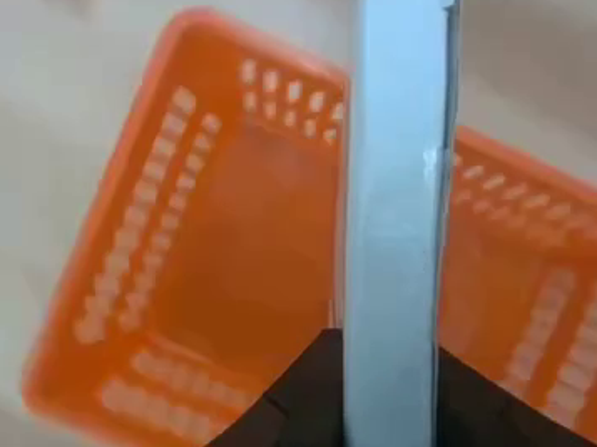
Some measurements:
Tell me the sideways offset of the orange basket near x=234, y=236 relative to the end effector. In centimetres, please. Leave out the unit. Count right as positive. -4.1
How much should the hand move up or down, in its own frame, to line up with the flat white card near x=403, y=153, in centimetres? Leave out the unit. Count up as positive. 4.4
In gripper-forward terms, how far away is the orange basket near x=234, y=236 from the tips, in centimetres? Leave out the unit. 9.4
